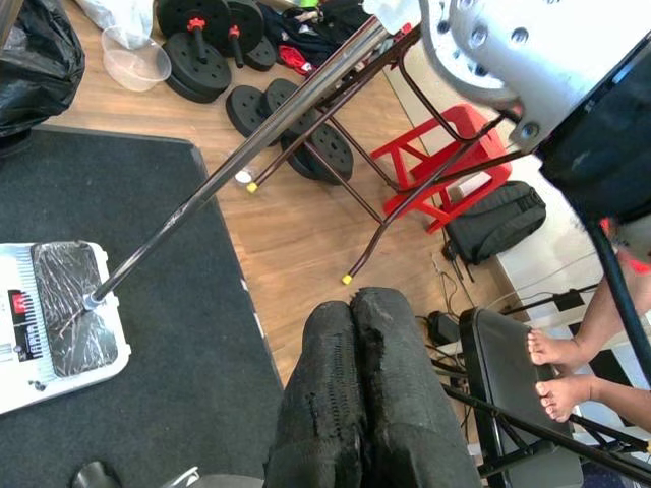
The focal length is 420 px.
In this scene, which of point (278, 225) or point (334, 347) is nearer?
point (334, 347)

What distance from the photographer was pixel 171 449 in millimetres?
712

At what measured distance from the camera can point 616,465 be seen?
629 millimetres

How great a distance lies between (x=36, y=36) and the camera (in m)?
0.631

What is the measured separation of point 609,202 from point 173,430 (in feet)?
2.540

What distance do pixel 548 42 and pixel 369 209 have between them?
1122mm

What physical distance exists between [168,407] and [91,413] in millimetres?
126

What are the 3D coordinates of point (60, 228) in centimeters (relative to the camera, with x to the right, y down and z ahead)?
(-49.3, -2.1, 73.5)

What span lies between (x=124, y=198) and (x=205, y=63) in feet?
1.565

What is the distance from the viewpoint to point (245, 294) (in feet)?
3.143

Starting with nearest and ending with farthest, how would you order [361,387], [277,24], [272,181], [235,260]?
1. [361,387]
2. [235,260]
3. [272,181]
4. [277,24]

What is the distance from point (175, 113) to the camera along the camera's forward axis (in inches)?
41.07

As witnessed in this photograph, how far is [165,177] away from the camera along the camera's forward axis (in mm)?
936

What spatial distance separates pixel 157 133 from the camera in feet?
3.199

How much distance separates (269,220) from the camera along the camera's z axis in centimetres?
111.6

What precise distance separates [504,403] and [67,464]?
0.800 m

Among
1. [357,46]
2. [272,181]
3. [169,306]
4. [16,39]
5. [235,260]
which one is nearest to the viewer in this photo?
[357,46]

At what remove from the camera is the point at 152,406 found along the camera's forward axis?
28.30 inches

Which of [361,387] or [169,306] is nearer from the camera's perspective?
[361,387]

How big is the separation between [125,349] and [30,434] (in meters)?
0.165

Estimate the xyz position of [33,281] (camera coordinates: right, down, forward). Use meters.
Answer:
(-0.451, 0.063, 0.610)

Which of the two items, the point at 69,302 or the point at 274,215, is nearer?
the point at 69,302

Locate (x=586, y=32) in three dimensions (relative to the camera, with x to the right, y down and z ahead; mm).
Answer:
(88, -72, 141)
